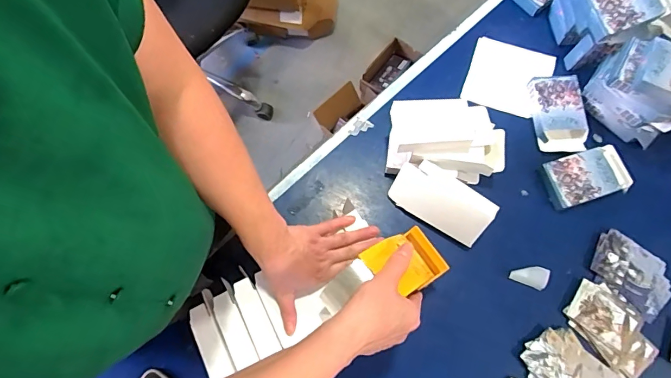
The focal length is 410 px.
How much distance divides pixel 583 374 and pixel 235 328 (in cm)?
49.7

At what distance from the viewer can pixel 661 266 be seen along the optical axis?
63.7 centimetres

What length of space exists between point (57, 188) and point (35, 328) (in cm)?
7.5

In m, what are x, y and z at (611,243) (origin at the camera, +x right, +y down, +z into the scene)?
(0.430, 0.084, 0.646)

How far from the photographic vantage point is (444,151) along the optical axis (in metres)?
0.623

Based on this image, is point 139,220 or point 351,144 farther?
point 351,144

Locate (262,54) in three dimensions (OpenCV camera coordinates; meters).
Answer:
(-0.296, -0.547, 1.680)

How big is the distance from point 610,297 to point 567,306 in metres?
0.066

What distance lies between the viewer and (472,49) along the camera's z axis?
76.6 cm

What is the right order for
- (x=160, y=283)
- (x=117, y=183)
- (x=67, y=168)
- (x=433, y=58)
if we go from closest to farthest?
(x=67, y=168) → (x=117, y=183) → (x=160, y=283) → (x=433, y=58)

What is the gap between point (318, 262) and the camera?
1.747 feet

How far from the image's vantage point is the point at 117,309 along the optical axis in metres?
0.268

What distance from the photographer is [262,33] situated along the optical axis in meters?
1.663

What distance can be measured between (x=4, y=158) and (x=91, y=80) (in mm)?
60

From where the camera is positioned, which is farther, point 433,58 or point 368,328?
point 433,58

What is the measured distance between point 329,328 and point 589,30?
0.644m

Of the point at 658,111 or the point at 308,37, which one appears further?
the point at 308,37

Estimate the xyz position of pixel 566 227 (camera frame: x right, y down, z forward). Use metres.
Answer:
(0.369, 0.062, 0.660)

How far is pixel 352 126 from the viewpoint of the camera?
71.2cm

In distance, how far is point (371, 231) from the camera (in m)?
0.572

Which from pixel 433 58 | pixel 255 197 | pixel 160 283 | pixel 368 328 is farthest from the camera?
pixel 433 58

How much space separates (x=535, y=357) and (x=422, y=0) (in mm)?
1568

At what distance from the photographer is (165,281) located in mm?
310
